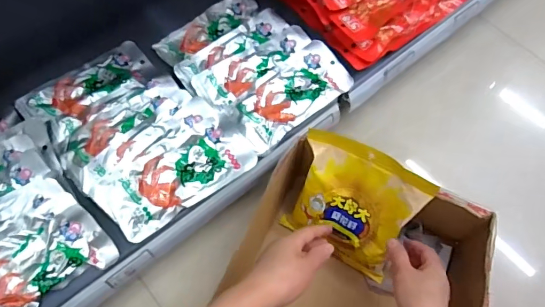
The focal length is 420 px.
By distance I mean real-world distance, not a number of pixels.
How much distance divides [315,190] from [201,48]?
0.275 m

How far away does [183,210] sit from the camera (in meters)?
0.539

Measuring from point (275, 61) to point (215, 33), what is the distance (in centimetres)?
11.0

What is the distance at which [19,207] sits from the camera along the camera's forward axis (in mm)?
524

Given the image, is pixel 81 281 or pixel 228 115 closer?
pixel 81 281

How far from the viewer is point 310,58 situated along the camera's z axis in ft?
2.063

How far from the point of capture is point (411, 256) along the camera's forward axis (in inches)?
20.13

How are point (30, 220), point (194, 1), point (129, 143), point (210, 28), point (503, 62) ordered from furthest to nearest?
point (503, 62) → point (194, 1) → point (210, 28) → point (129, 143) → point (30, 220)

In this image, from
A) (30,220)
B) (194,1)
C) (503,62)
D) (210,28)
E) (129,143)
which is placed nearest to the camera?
(30,220)

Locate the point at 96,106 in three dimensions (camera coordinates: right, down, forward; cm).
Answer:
(-24.8, -6.6, 59.7)

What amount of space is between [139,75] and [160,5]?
0.489 feet

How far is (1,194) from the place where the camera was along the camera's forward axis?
1.742 ft

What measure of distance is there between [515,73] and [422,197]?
0.493 metres

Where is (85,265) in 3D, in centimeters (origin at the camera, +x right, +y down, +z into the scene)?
(-22.7, 13.6, 51.5)

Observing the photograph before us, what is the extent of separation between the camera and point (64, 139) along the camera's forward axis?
578mm

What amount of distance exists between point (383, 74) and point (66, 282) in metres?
0.521

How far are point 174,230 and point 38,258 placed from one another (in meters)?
0.157

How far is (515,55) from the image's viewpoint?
0.829 metres

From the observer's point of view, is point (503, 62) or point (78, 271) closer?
point (78, 271)

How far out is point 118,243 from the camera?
52.1 cm

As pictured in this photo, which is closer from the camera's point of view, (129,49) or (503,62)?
(129,49)

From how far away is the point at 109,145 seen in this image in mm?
563

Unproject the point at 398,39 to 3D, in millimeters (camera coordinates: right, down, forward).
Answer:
(191, -173, 641)
